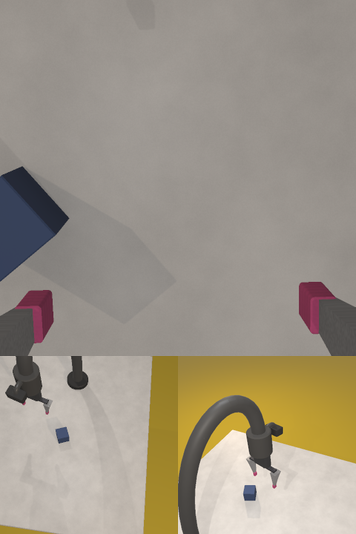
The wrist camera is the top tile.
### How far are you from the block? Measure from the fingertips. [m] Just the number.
0.141

